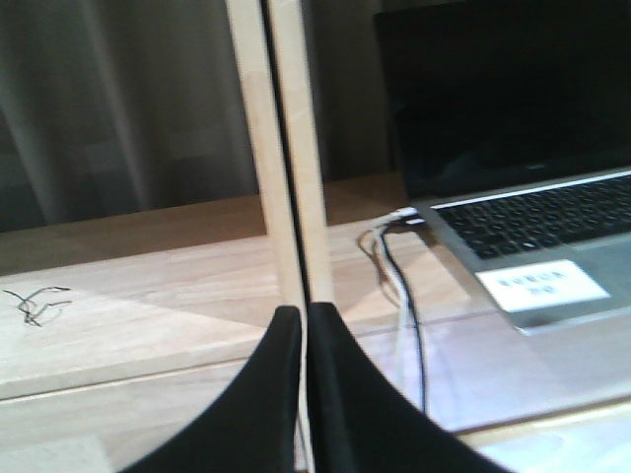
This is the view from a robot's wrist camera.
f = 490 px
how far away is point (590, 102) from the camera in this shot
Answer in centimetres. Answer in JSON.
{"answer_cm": 56.9}
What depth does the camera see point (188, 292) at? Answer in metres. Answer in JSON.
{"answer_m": 0.456}
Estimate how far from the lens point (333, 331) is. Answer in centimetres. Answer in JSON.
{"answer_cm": 10.0}
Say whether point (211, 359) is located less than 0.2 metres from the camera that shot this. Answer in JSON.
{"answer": false}
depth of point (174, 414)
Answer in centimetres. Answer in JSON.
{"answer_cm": 40.4}
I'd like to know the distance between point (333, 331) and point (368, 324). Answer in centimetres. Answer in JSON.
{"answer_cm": 31.0}
